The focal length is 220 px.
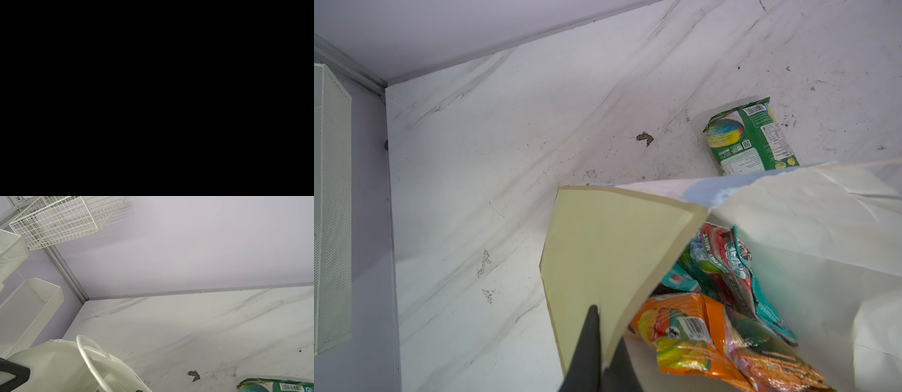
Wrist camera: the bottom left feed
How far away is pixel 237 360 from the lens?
504 mm

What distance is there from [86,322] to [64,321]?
0.098 metres

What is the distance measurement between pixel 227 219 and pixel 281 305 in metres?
0.246

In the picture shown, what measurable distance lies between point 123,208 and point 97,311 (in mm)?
383

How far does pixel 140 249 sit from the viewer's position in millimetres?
711

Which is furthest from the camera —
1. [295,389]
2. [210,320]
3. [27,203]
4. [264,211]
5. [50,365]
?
[27,203]

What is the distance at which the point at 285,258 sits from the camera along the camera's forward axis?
59.2 centimetres

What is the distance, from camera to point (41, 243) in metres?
0.579

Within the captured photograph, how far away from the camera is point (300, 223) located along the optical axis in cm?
53.0

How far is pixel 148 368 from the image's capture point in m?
0.568

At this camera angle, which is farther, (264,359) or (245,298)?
(245,298)

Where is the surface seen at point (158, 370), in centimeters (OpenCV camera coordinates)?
(0.3, 18.8, 55.3)

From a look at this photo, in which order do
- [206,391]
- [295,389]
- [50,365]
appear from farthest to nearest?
[206,391]
[295,389]
[50,365]

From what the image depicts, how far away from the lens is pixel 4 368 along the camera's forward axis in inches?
8.53

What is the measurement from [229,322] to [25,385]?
49.2cm

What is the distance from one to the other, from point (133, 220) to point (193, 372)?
430 millimetres

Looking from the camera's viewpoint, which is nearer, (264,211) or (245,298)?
(264,211)

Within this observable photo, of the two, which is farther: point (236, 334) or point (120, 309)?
point (120, 309)

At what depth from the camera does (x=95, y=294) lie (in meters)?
0.931

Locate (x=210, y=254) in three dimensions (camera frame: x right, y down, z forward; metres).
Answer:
(0.152, -0.104, 0.647)

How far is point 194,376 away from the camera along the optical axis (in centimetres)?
50.8

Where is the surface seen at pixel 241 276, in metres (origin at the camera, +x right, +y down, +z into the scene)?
(0.246, -0.046, 0.664)

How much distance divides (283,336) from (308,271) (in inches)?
7.68
